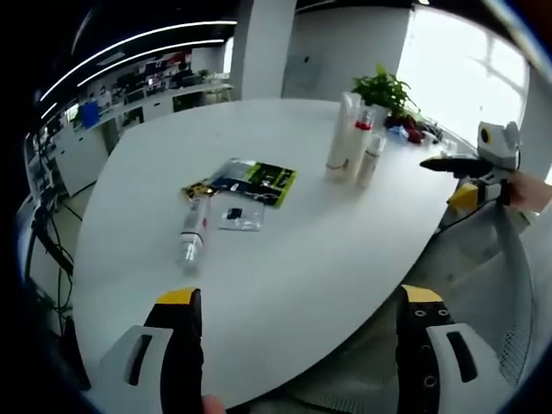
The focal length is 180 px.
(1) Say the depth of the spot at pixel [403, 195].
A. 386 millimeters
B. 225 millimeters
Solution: A
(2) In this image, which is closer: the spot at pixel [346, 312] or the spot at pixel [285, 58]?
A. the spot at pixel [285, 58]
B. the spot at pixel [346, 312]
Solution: B
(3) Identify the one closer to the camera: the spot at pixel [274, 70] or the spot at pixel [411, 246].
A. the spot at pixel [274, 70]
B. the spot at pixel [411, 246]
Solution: B
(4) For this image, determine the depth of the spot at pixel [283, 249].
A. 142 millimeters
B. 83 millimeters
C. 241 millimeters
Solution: C
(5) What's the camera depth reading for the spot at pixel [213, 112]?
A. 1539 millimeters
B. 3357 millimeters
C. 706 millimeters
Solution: C
